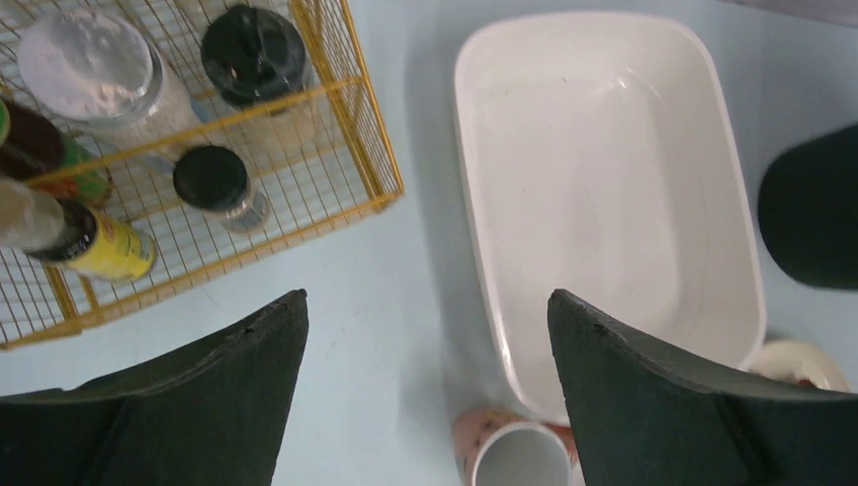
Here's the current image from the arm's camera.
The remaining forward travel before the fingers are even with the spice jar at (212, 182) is 4.5 in.
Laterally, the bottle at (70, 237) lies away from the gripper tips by 7.4 in left.
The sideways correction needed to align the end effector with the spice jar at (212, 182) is 5.1 in left.
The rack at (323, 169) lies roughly 11.3 in from the fingertips.
